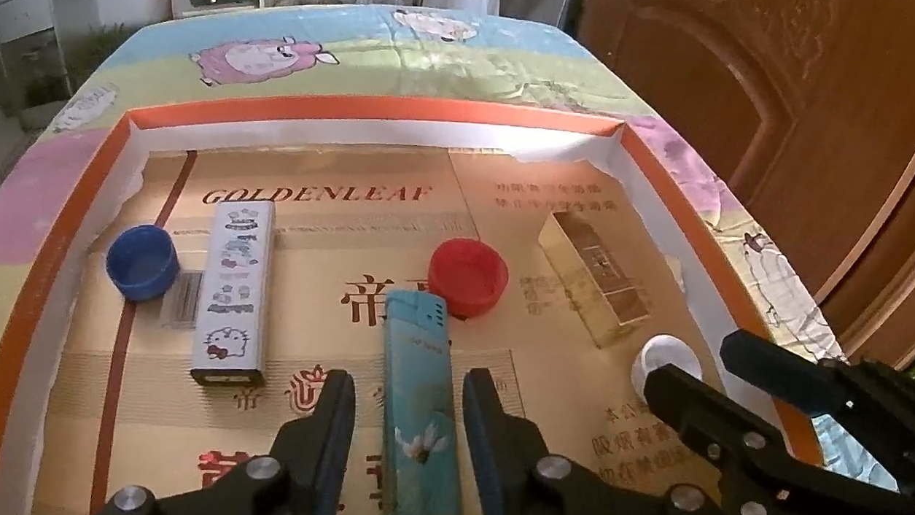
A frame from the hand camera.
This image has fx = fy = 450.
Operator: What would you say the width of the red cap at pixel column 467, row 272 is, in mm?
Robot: Something like 31 mm.
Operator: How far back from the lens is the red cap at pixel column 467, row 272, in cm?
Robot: Approximately 17.0 cm.
